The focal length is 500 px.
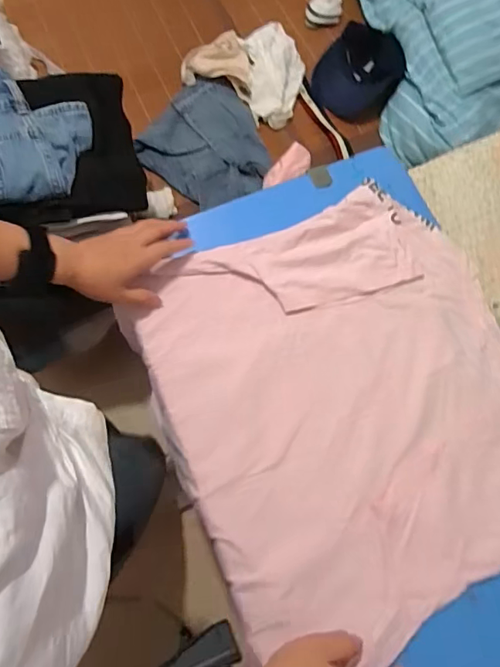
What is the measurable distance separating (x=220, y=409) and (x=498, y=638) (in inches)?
14.75

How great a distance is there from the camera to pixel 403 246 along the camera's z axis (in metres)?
0.619

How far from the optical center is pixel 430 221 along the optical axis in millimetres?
633

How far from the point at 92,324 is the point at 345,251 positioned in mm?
600

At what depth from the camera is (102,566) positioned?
0.317 metres

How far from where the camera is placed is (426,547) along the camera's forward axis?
0.559 metres

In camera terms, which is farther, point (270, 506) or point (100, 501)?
point (270, 506)

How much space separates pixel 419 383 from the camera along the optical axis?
1.945 ft

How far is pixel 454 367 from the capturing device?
60.3cm

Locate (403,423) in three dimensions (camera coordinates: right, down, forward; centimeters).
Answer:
(16.4, 9.0, 58.0)

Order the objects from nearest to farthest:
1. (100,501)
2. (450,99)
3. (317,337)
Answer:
(100,501), (317,337), (450,99)

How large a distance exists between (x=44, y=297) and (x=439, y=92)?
87.7cm

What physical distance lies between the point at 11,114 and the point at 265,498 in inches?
22.61

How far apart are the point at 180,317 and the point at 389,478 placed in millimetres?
284

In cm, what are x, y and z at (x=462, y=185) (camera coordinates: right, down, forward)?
(28.8, -21.0, 68.4)

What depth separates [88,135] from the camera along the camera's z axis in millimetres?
645

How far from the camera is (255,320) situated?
591 millimetres

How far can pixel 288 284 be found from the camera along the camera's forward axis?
59.7 centimetres

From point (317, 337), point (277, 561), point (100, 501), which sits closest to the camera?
point (100, 501)

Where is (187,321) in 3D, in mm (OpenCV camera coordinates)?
(-75, -20, 584)

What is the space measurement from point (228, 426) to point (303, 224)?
256 millimetres

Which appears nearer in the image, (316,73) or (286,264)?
(286,264)
